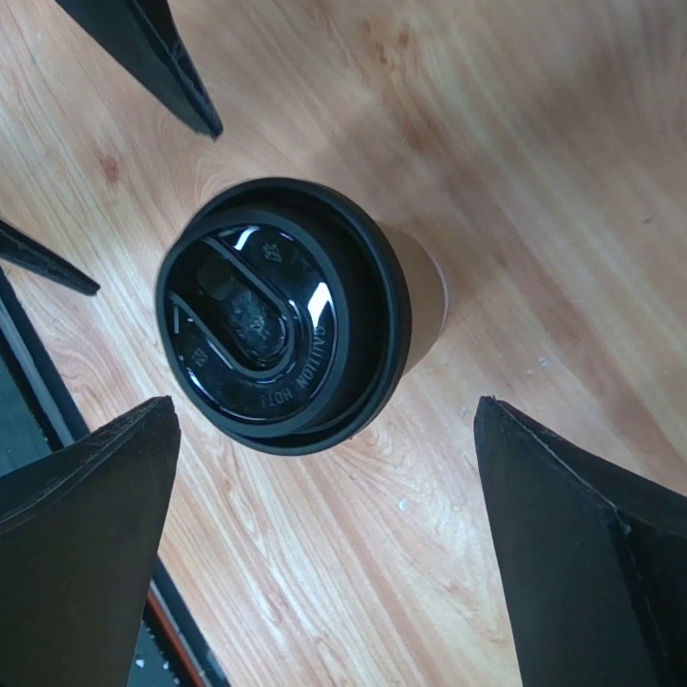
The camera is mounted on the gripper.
> What forward distance along the approach axis separates the fingertips from the black round lid at [281, 287]?
42 mm
> How far across, left or right, is the black round lid at [281, 287] from the jaws?
12 mm left
